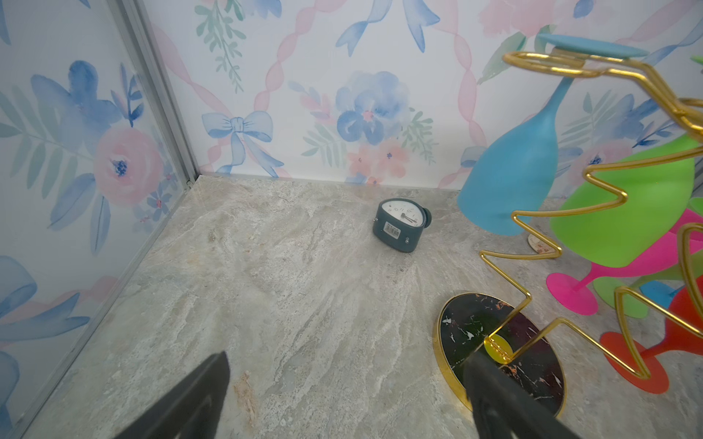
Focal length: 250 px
- Left or right of the claw is the dark alarm clock?
- Right
- How much reach is still needed along the approach axis to get level with the dark alarm clock?
- Approx. 31.6 centimeters
